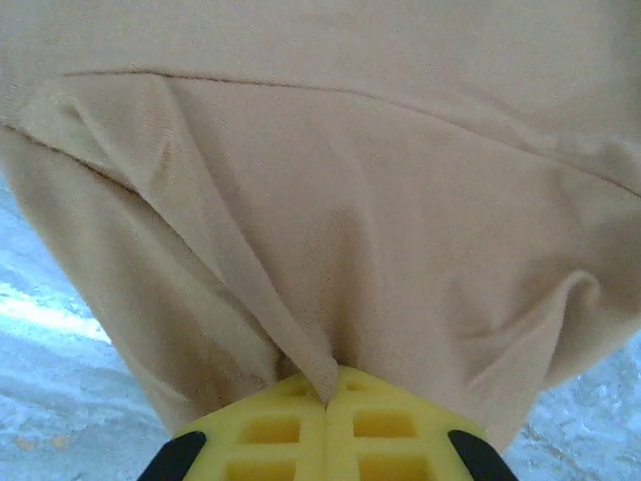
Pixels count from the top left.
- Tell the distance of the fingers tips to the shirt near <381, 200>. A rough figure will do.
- ~49mm.
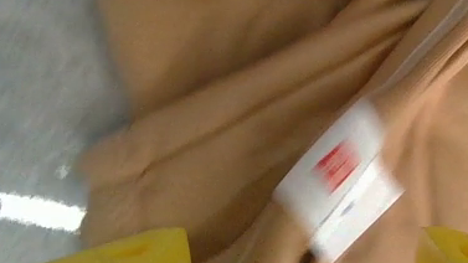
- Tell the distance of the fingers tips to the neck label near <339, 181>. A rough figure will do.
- ~24mm.
